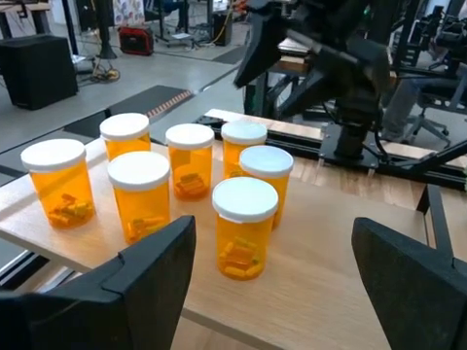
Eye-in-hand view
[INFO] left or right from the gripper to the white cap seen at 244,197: left
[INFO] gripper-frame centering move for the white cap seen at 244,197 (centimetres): 2 to the left, then 3 down
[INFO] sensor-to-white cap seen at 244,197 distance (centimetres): 21
